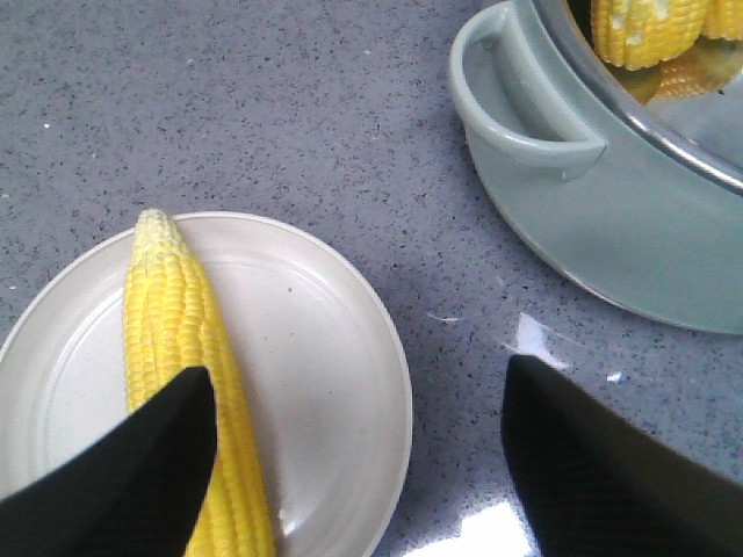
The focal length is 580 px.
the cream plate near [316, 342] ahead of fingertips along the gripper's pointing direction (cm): 15.1
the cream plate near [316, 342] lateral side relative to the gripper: left
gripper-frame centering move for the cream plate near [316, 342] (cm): 2.0 left / 7.5 down
